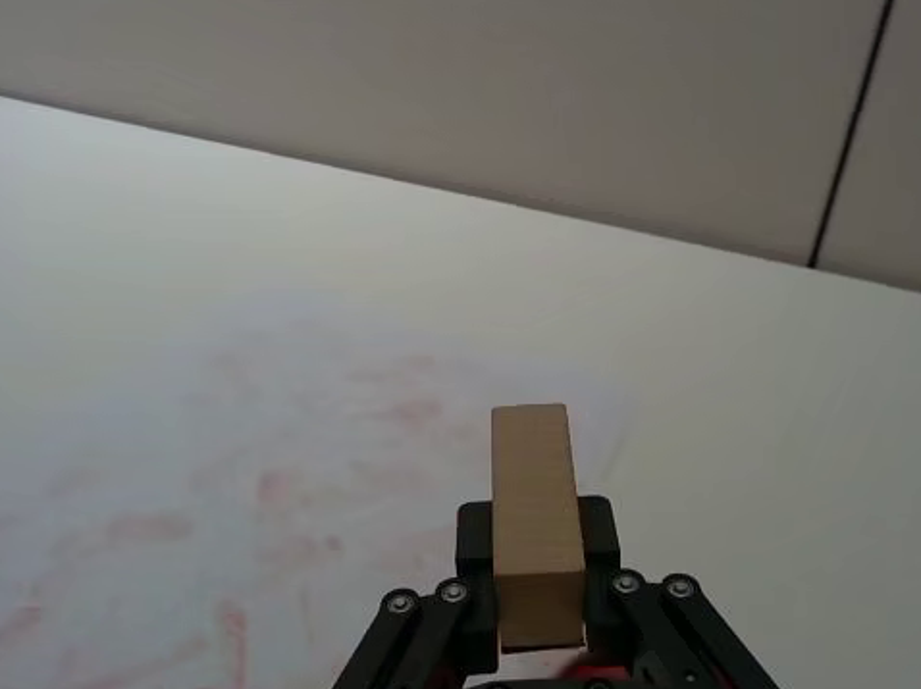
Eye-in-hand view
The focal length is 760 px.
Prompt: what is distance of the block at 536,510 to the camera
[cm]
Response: ~16.2 centimetres

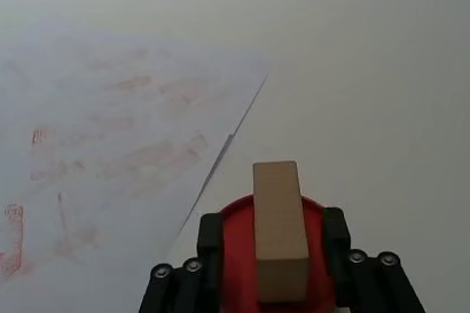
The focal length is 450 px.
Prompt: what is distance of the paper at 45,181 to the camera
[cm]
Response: ~24.2 centimetres

